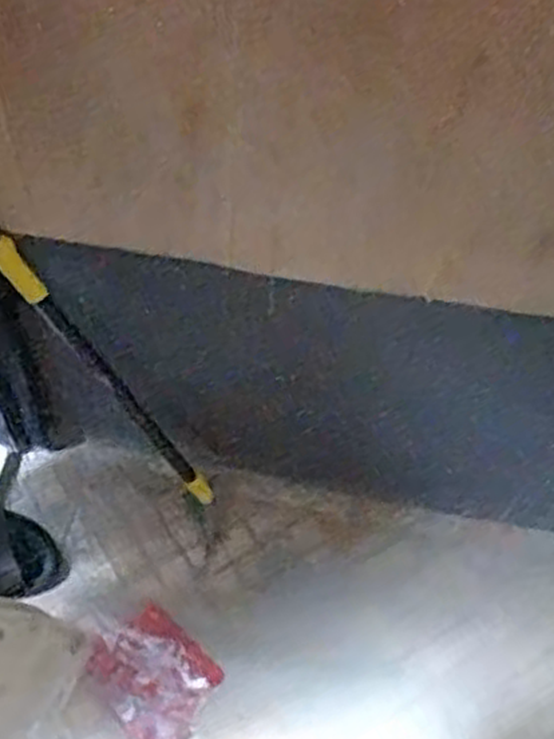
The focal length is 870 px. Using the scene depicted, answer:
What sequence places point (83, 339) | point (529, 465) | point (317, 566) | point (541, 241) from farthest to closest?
point (317, 566)
point (529, 465)
point (83, 339)
point (541, 241)

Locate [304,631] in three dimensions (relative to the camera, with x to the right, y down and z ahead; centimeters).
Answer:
(3.8, 36.0, 121.7)

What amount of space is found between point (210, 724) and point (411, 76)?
0.865 m

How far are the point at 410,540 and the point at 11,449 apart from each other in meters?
0.601

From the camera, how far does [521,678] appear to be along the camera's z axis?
4.026 ft

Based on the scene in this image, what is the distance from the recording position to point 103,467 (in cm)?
129.3

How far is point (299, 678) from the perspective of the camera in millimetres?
1177

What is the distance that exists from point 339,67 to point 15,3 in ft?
0.811

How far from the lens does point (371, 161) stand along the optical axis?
2.391 ft

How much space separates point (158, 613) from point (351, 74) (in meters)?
0.827

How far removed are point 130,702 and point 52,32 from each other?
0.837m

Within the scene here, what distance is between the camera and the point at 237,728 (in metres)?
1.138

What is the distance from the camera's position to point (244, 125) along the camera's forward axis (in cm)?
71.4

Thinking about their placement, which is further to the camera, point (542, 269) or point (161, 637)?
point (161, 637)

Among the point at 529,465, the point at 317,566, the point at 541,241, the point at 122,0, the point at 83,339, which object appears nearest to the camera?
the point at 122,0

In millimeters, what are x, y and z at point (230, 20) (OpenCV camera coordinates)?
(-34, -255, 629)

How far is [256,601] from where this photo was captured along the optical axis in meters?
1.224

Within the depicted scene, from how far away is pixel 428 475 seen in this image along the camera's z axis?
1260 millimetres

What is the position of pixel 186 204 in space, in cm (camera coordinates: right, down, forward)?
(-8.3, -15.2, 79.3)

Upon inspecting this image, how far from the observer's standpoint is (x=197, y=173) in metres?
0.762

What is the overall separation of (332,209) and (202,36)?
20.8 cm

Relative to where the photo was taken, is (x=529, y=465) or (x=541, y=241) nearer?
(x=541, y=241)

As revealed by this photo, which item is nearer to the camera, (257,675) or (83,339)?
(83,339)
